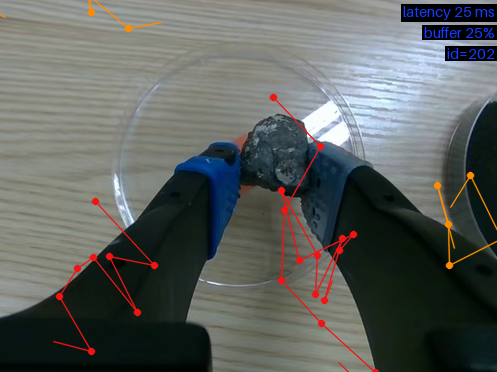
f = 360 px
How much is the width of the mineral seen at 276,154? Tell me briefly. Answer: Roughly 1.0 inches.
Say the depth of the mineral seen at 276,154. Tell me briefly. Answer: Looks like 5.3 inches.
